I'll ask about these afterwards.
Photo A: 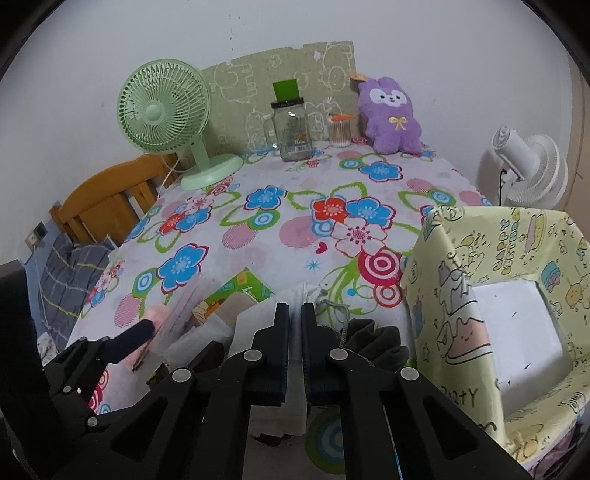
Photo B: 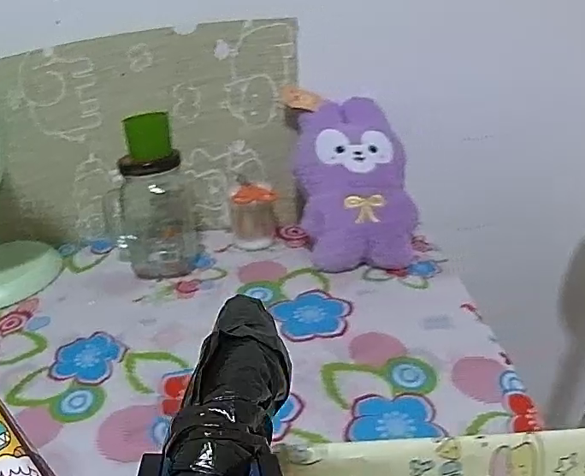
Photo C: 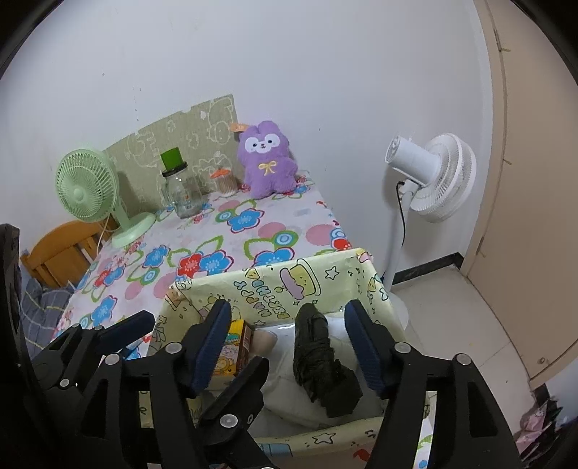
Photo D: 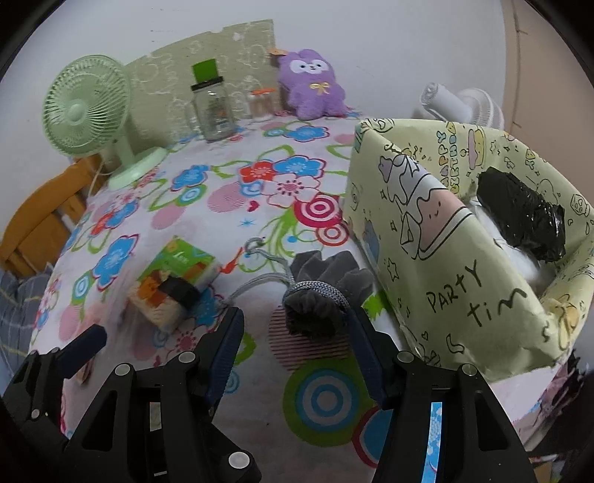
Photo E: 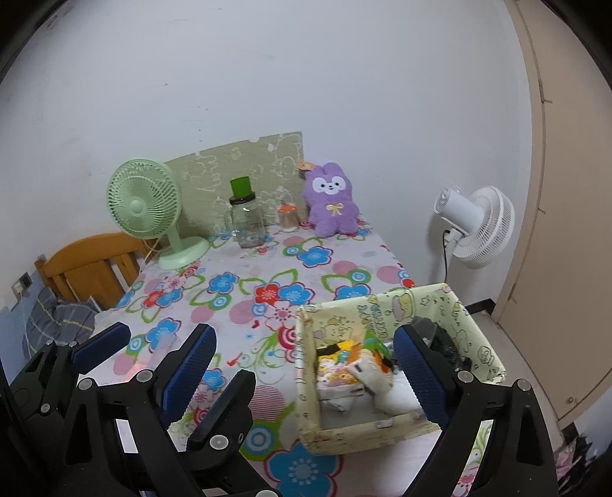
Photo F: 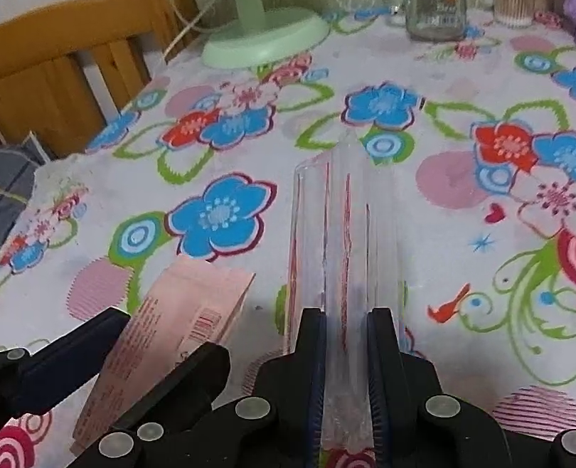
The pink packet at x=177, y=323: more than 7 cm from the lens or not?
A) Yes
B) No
A

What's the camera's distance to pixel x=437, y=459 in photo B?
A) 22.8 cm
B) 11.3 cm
A

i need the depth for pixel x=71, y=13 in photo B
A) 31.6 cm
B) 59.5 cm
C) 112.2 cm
B

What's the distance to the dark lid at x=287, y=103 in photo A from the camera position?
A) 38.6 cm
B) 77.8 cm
A

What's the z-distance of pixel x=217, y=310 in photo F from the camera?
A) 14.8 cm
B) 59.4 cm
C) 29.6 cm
A

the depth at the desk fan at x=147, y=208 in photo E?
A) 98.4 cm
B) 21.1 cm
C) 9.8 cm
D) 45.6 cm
D

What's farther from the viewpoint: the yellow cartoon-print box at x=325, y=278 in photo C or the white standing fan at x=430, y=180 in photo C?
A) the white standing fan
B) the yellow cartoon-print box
A

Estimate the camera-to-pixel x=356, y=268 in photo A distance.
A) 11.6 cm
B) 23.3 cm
B

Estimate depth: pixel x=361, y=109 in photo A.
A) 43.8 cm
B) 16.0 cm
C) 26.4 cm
A

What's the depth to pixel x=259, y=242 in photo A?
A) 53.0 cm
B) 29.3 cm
B

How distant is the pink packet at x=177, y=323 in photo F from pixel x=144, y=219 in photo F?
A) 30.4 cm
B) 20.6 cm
B

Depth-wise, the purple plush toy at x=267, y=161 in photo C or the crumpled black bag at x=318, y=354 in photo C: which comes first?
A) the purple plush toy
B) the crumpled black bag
B

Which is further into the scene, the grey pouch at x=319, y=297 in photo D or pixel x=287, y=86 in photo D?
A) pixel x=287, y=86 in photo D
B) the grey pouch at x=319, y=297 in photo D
A

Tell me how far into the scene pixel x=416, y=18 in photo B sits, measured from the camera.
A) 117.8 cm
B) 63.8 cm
B

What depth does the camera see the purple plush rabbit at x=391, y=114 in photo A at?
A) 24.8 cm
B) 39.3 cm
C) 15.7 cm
B

